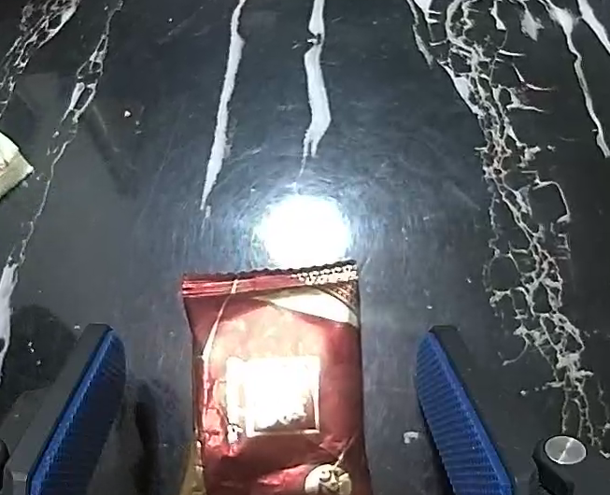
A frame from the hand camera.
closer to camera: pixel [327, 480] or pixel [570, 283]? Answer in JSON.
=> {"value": "pixel [327, 480]"}
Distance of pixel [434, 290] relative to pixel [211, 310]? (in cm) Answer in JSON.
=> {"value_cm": 5.3}
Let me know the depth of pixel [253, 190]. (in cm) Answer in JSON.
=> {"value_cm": 15.5}
